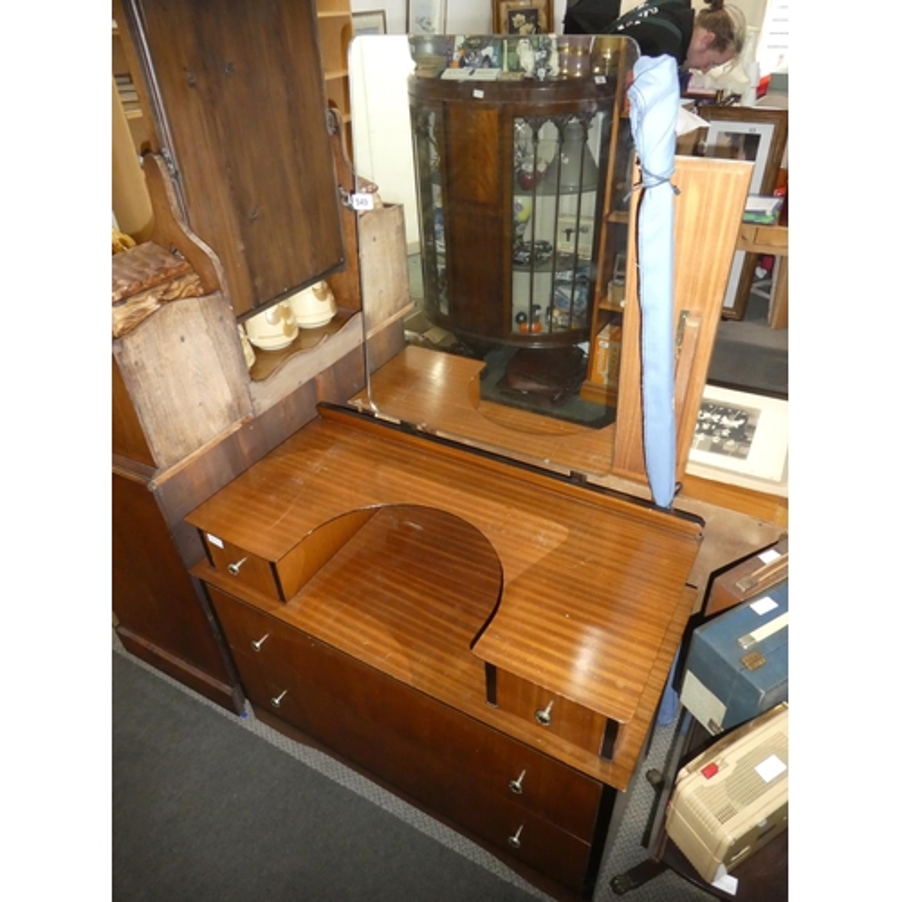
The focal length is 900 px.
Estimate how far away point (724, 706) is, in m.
1.682
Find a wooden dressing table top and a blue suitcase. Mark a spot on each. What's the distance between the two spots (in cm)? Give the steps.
Wooden dressing table top: at (538, 542), depth ≈ 167.0 cm
Blue suitcase: at (738, 662), depth ≈ 162.2 cm
Offset across the image ≈ 41.3 cm
Depth offset = 167.0 − 162.2 = 4.8 cm
Distance = √(offset across the image² + depth offset²) = √(41.3² + 4.8²) = 41.6 cm
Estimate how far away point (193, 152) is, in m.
1.563
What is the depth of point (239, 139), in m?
1.629
